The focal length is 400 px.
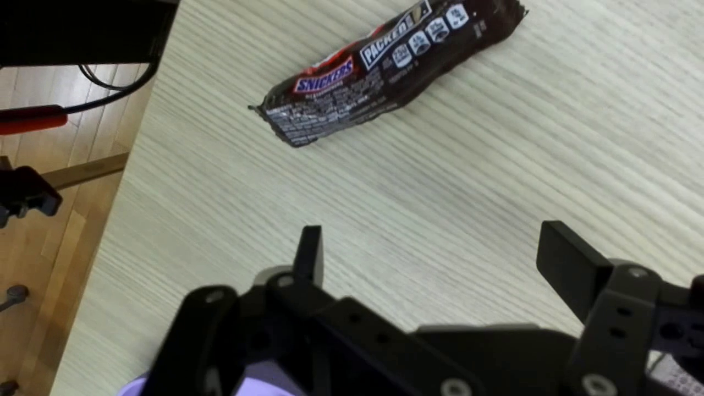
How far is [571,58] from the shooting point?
0.177 metres

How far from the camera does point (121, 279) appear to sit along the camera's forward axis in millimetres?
292

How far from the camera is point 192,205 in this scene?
255 millimetres

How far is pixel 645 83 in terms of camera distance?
0.173 m

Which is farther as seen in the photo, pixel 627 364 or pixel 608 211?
pixel 608 211

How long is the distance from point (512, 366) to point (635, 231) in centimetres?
15.2

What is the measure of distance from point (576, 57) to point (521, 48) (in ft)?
0.076

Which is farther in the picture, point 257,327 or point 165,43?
point 165,43

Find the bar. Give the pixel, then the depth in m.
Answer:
[385,66], 0.170 m

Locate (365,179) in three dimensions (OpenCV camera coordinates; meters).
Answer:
(0.005, -0.008, 0.220)

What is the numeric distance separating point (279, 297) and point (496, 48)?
0.148m

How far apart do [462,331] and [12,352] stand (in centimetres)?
219.7

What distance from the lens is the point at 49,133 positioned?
1.244 meters

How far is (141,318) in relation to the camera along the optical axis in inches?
11.78

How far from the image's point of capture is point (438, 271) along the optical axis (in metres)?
0.227

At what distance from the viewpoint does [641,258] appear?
0.197m

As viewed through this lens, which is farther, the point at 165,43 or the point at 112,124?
the point at 112,124

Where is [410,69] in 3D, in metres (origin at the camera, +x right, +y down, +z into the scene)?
(0.023, -0.052, 0.167)
